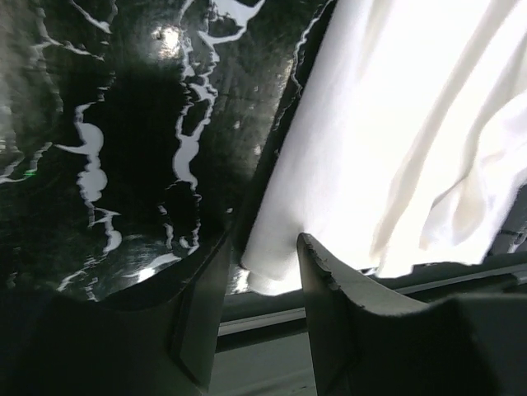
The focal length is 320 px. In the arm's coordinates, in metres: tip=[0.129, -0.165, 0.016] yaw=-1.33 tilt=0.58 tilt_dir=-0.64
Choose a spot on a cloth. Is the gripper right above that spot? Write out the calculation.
Cloth: pixel (401, 168)
Spot straight below the gripper: (256, 237)
Offset right in the picture: about 0.095 m
Offset up in the picture: about 0.017 m
Picture right, in the arm's axes = (cos(yaw), sin(yaw)) = (cos(-1.33), sin(-1.33)) = (0.238, -0.971)
Picture up, in the arm's axes = (-sin(yaw), cos(yaw)) = (0.971, 0.238)
Move = offset right * picture right + offset up * picture up = 0.095 * (0.238, -0.971) + 0.017 * (0.971, 0.238) = (0.039, -0.088) m
New position = tip + move = (0.129, -0.165) + (0.039, -0.088) = (0.168, -0.253) m
Distance to move = sqrt(0.039^2 + (-0.088)^2) = 0.096 m
Lined up (within 0.02 m)? 0.096 >= 0.02, so no
